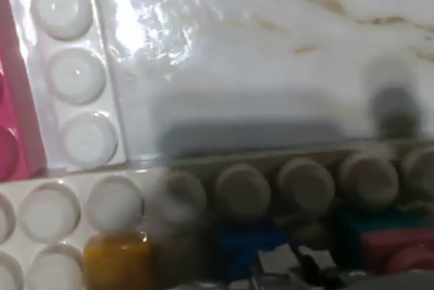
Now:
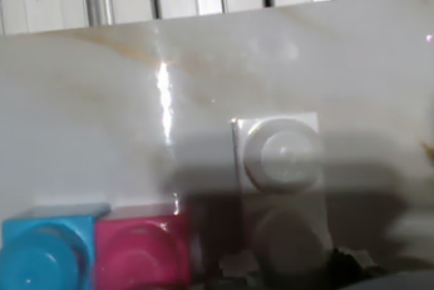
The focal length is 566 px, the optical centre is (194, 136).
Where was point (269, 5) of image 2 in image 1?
out of view
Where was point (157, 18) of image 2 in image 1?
out of view
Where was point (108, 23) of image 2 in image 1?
out of view
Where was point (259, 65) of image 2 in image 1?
out of view
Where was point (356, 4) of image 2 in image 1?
out of view
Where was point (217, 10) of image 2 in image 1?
out of view
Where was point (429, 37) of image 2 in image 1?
out of view
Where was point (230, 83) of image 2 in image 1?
out of view
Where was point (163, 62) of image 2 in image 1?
out of view
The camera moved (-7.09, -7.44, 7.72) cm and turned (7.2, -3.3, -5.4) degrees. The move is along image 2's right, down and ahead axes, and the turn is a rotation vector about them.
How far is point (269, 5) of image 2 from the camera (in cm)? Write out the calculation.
Match in image 1: out of view, so can't triangulate
Depth ~ 23.3 cm
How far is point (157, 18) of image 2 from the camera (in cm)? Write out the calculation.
Match in image 1: out of view, so can't triangulate
Depth ~ 23.3 cm
